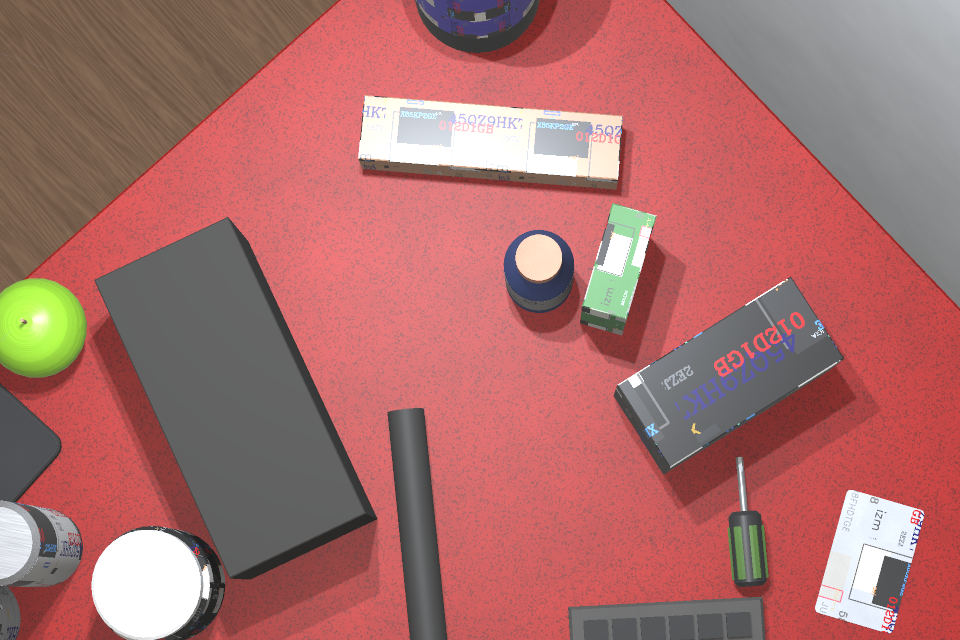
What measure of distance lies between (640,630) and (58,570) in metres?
0.387

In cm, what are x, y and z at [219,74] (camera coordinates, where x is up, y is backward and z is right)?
(27.9, -247.2, -29.7)

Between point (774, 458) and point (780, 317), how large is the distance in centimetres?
11.6

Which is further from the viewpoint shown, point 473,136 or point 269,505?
point 473,136

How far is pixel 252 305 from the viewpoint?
1.398m

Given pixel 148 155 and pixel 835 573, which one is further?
pixel 148 155

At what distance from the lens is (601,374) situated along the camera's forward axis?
4.872ft

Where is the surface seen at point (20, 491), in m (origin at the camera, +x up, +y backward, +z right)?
(-0.117, -1.479, -0.313)

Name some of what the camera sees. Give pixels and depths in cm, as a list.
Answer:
- bottle (539, 271): 139.6 cm

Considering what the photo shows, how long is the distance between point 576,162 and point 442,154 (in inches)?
3.58

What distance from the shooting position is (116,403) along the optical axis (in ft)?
4.896

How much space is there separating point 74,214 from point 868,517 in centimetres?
125.0

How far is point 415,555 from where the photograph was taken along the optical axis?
144.8 centimetres

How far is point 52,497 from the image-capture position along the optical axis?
4.874 feet

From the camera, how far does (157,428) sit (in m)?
1.489

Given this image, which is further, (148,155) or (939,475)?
(148,155)

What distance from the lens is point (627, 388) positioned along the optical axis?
4.609 ft

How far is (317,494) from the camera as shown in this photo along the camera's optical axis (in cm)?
138.2
